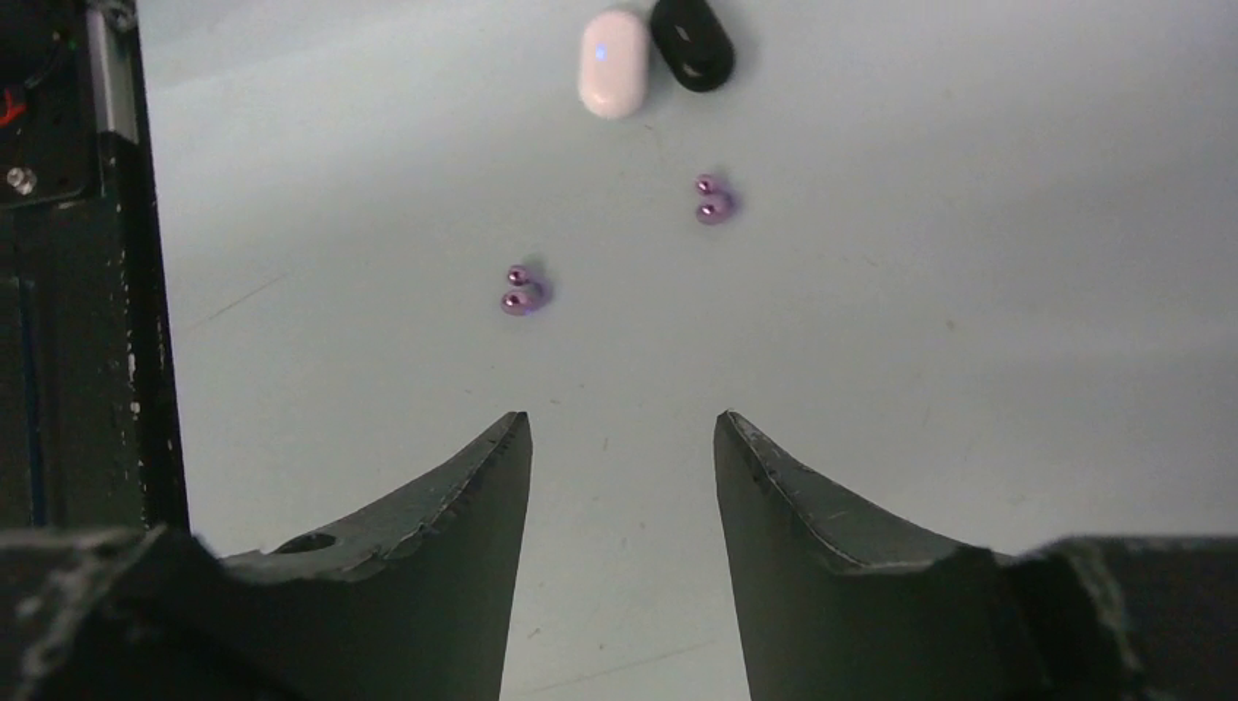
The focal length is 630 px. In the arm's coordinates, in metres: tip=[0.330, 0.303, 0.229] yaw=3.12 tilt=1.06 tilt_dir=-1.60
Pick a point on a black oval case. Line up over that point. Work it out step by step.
Black oval case: at (694, 50)
Where the gripper would land: (619, 448)
Error right in the picture ≈ 0.044 m
Error up in the picture ≈ 0.229 m
Picture right, in the arm's axes = (cos(yaw), sin(yaw)) = (cos(3.12), sin(3.12)) = (-1.000, 0.022)
Picture up, in the arm's axes = (-sin(yaw), cos(yaw)) = (-0.022, -1.000)
Move = error right × picture right + error up × picture up = 0.044 × (-1.000, 0.022) + 0.229 × (-0.022, -1.000) = (-0.049, -0.228) m
New position = tip + move = (0.330, 0.303) + (-0.049, -0.228) = (0.281, 0.075) m
Length of the move = √((-0.049)² + (-0.228)²) = 0.233 m
Lined up before moving (within 0.02 m)? 0.233 ≥ 0.02, so no
